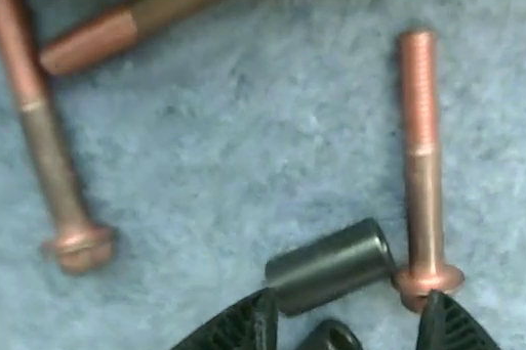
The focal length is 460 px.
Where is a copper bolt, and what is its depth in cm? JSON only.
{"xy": [428, 273], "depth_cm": 13.0}
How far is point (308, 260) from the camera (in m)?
0.127
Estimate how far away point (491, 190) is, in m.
0.131
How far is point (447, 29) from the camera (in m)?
0.116
